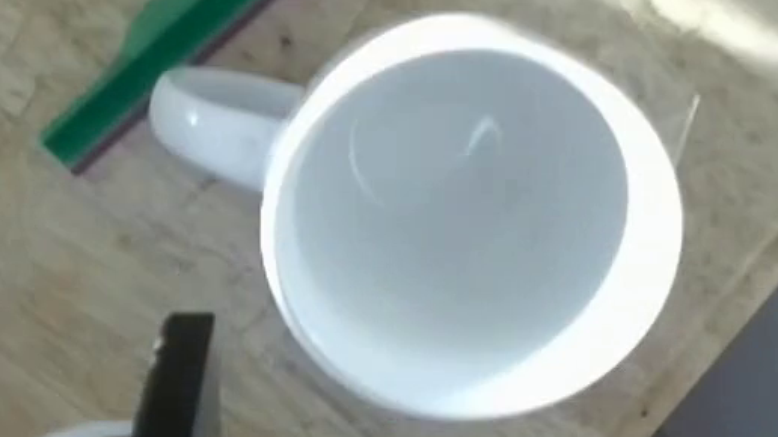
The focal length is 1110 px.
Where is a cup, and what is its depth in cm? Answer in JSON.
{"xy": [457, 168], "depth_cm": 34.9}
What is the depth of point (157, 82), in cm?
33.9
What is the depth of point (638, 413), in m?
0.38
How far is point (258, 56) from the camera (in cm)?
34.4
